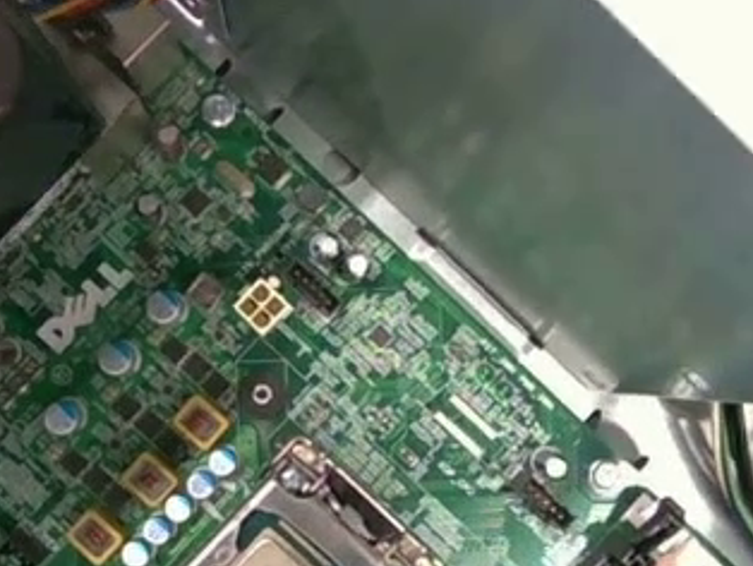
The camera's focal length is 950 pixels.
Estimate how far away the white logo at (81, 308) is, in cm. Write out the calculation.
Real size ≈ 2.5 cm
Endpoints: (47, 343), (118, 272)
Apparent size = sqrt((118 - 47)^2 + (343 - 272)^2) = 100 px
Distance from the camera = focal length * real size / apparent size = 950 * 2.5 / 100 = 23.8 cm
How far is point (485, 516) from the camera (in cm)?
23.9
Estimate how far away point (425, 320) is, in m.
0.24
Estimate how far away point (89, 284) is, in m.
0.23
